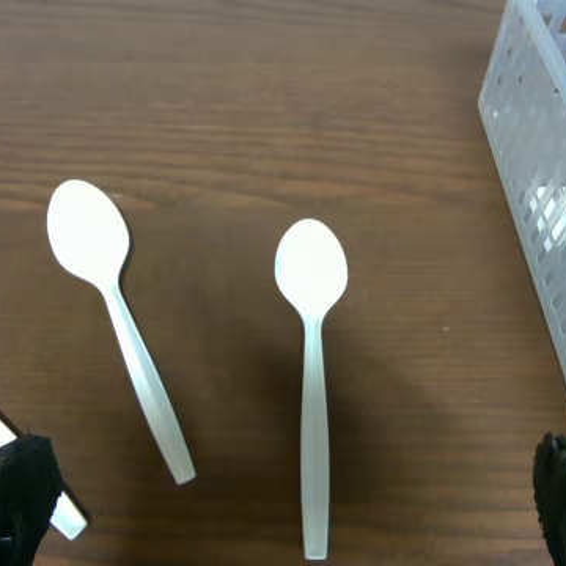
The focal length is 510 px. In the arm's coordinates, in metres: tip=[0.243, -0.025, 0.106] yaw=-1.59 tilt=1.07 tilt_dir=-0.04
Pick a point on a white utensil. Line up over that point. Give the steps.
White utensil: pixel (88, 233)
Going straight down, the gripper lands at: (270, 555)
Gap right in the image ≈ -0.100 m
Gap up in the image ≈ 0.146 m
Image right, in the arm's axes = (cos(yaw), sin(yaw)) = (cos(-1.59), sin(-1.59)) = (-0.019, -1.000)
Image up, in the arm's axes = (-sin(yaw), cos(yaw)) = (1.000, -0.019)
Move = gap right × image right + gap up × image up = -0.100 × (-0.019, -1.000) + 0.146 × (1.000, -0.019) = (0.148, 0.097) m
Target = tip + move = (0.243, -0.025) + (0.148, 0.097) = (0.391, 0.072) m
Distance to move = √(0.148² + 0.097²) = 0.177 m
Lined up before moving (within 0.02 m)? 0.177 ≥ 0.02, so no
